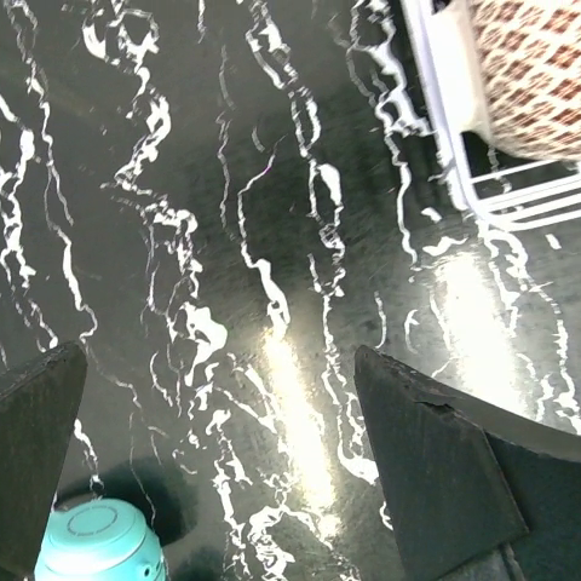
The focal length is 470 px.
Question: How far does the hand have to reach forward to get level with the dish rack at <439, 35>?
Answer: Around 131 mm to go.

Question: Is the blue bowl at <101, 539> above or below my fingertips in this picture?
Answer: In the picture, the blue bowl at <101, 539> is below the fingertips.

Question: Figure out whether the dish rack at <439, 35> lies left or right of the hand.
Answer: For the dish rack at <439, 35>, it's right.

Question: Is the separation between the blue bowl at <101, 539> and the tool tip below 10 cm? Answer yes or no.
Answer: no

